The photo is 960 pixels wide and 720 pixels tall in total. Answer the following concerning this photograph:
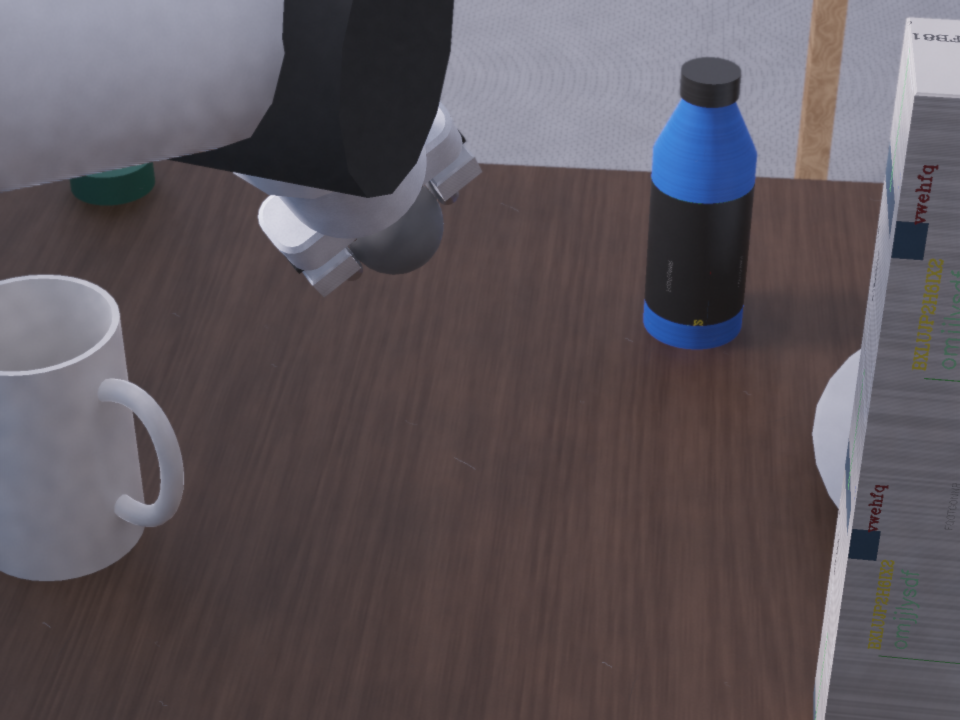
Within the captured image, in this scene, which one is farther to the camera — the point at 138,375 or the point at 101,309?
the point at 138,375

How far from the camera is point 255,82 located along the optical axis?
547mm

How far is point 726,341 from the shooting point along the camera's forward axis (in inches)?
39.93

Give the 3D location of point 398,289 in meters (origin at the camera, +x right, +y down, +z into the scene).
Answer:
(-0.045, -0.039, 1.058)

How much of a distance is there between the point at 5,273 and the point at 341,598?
33.8 centimetres

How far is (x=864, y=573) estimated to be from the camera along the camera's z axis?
690 millimetres

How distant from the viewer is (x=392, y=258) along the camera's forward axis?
80.7cm

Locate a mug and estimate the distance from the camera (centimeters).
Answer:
(72, 433), 82.1 centimeters

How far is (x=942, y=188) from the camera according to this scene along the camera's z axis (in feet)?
1.958

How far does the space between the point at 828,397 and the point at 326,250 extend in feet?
0.982

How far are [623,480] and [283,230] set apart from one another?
0.828ft

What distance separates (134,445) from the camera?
86.6cm

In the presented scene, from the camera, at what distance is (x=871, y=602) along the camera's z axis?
2.288ft

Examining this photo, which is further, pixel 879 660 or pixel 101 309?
pixel 101 309

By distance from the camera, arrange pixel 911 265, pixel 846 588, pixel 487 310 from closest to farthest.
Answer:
pixel 911 265, pixel 846 588, pixel 487 310

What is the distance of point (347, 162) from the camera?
56.9 cm

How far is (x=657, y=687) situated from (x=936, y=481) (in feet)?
0.632

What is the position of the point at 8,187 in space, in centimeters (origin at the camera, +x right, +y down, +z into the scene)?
(-11.9, -4.3, 48.1)
